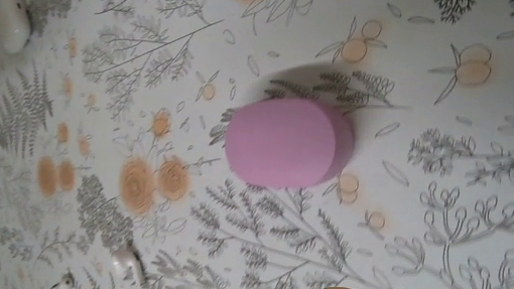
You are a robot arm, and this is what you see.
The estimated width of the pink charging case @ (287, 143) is 40 millimeters.
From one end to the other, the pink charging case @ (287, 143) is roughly 61 millimeters.
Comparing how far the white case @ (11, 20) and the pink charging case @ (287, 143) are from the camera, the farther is the white case.
